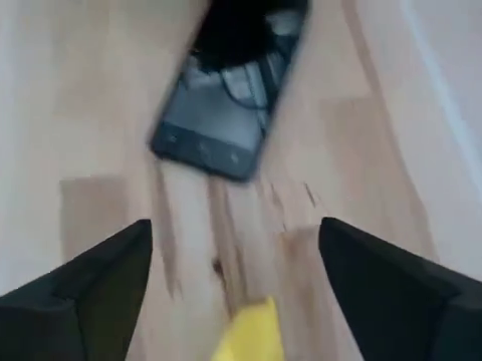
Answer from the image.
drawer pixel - Not in the image.
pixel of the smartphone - column 226, row 104
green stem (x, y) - No green stem visible.
